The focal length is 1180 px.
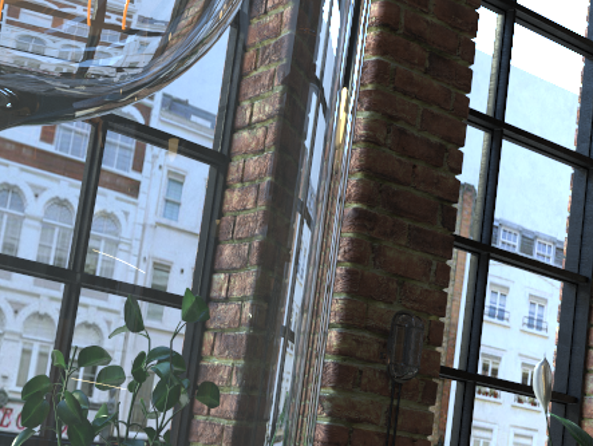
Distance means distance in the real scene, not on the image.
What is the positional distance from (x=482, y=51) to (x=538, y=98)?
10.4 inches

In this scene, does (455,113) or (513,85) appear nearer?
(455,113)

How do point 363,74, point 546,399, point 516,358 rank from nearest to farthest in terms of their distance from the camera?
point 363,74 < point 546,399 < point 516,358

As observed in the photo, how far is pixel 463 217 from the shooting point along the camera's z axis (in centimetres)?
324

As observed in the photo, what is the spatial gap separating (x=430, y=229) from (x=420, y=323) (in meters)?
0.23

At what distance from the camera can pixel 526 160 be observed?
11.3 feet

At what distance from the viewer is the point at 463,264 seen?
127 inches

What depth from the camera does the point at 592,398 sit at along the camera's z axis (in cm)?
347

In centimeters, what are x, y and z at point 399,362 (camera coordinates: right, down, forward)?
(21, 29, 255)

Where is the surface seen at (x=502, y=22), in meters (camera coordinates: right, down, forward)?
(0.56, -0.56, 3.38)

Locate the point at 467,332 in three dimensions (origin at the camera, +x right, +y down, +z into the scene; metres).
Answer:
(0.44, 0.29, 3.23)

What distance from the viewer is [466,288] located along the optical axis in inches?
127

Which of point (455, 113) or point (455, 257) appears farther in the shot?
point (455, 257)

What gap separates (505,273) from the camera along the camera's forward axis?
11.0 ft

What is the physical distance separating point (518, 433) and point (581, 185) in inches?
29.8

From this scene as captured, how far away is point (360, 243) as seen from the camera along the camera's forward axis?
2547 mm

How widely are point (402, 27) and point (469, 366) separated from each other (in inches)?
39.5

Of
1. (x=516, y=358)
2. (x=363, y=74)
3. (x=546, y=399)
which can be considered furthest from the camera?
(x=516, y=358)

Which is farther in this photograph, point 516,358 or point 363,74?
point 516,358

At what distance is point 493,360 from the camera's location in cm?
330

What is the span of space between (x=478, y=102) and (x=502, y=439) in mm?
910

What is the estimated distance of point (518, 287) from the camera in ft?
11.1

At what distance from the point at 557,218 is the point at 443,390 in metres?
0.67
